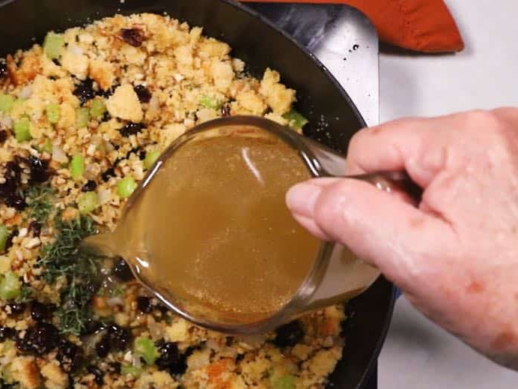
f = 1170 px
the golden broth liquid - width (m):
0.095
the glass measuring cup z-depth (m):
0.506
the glass measuring cup maximum length (m):
0.152
object width the glass measuring cup (m):
0.098
the measuring cup handle at x=393, y=184 or the golden broth liquid farther away:
golden broth liquid
